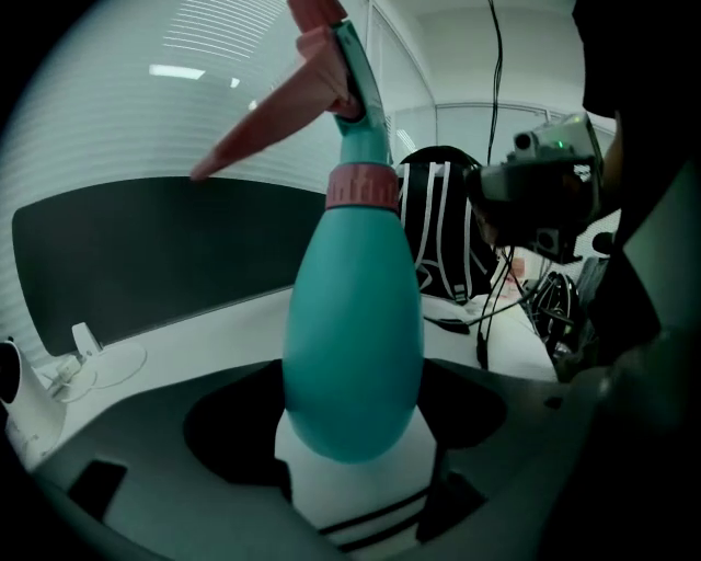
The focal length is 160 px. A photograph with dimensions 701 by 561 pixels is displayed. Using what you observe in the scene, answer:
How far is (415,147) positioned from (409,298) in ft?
4.570

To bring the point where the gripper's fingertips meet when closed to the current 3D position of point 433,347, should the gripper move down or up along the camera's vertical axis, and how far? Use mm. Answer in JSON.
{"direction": "down", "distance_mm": 57}

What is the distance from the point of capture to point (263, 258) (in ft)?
1.115

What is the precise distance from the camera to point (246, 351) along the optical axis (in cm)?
20.4

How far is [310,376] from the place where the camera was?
0.187ft

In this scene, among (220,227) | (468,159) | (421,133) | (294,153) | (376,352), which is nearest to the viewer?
(376,352)

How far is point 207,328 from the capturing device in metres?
0.231

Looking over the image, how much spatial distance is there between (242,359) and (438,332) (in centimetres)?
32.6

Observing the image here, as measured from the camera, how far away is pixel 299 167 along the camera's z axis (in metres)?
0.393

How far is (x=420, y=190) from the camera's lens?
0.364 m

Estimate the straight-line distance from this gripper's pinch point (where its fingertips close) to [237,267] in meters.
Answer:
0.316

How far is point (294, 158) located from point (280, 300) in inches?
14.78

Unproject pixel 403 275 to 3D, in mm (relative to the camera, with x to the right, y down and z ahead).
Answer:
(20, -2, 63)

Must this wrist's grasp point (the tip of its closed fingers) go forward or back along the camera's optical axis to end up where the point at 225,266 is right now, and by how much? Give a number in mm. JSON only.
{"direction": "forward", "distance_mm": 167}

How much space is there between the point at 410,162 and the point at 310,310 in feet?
1.611

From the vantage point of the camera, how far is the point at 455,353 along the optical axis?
0.226 meters

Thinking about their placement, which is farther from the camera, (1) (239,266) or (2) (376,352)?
(1) (239,266)

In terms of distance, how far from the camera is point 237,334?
23.2 cm

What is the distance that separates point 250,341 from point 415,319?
0.834 ft

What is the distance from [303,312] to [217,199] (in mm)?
320

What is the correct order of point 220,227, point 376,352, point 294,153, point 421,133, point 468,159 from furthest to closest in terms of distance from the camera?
point 421,133, point 294,153, point 468,159, point 220,227, point 376,352

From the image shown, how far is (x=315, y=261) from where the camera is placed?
0.062 metres

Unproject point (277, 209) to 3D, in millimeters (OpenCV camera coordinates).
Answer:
(-163, -157, 332)

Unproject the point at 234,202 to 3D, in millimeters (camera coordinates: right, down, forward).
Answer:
(-219, -148, 257)

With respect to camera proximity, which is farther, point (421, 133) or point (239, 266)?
point (421, 133)

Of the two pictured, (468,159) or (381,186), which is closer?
(381,186)

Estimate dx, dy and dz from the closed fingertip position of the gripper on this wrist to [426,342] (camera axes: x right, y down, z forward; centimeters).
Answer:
(12.0, 5.2, 14.7)
